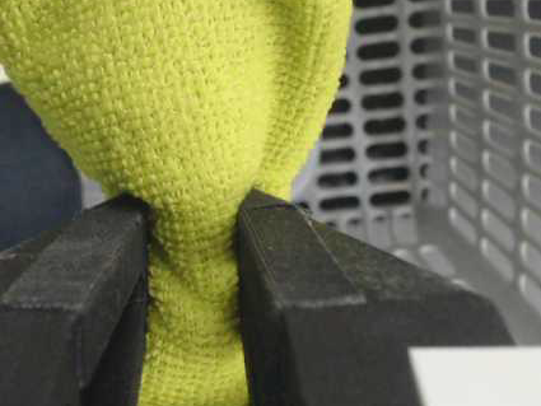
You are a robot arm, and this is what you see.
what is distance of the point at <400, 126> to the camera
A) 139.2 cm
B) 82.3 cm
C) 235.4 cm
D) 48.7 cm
D
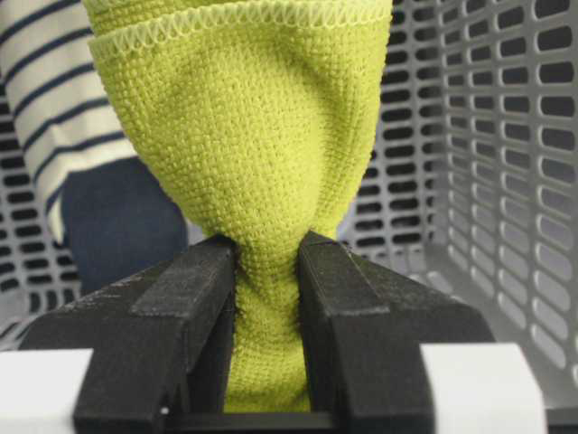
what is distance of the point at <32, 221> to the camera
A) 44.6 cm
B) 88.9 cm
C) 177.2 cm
A
